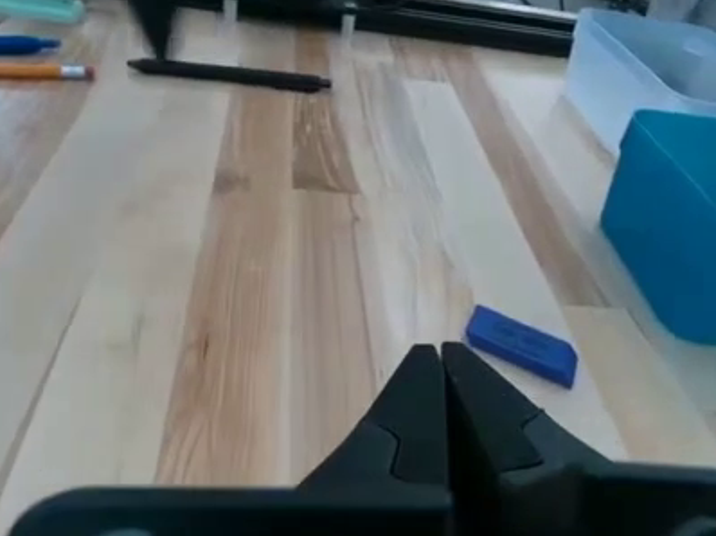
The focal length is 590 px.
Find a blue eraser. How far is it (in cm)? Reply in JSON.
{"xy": [520, 346], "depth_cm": 25.8}
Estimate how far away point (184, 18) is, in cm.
51.2
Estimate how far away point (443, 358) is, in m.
0.098
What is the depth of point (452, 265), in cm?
30.5
